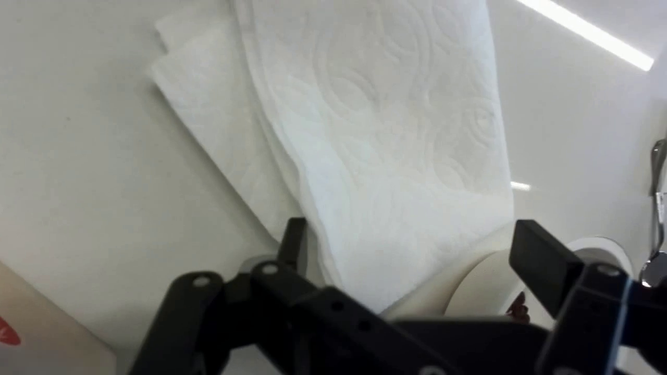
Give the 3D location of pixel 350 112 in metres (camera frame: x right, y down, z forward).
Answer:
(0.007, -0.036, 0.180)

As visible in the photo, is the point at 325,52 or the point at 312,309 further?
the point at 325,52

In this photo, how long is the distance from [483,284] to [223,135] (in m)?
0.17

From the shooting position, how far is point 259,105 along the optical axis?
0.16 meters

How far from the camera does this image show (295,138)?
0.17 metres

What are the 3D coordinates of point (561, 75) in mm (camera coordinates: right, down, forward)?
(147, -74, 250)

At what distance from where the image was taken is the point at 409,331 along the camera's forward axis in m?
0.09

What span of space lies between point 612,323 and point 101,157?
0.17m

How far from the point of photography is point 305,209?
0.18 metres

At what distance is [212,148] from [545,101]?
0.695ft

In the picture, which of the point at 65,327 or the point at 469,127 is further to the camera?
the point at 469,127

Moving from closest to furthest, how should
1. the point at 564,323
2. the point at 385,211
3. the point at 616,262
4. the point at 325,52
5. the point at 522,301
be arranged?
the point at 564,323 < the point at 325,52 < the point at 385,211 < the point at 616,262 < the point at 522,301

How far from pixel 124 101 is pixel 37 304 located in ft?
0.27

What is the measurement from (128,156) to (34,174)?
0.03 meters

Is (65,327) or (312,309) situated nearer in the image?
(312,309)

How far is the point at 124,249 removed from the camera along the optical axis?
6.21 inches

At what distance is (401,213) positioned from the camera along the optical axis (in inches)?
7.81

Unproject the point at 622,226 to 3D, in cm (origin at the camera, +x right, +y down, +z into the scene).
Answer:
(24.9, 3.2, 33.1)

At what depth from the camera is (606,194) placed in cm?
30.8

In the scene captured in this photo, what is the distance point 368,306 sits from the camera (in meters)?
0.20

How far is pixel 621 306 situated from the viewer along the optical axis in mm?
91

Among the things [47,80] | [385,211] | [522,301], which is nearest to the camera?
[47,80]
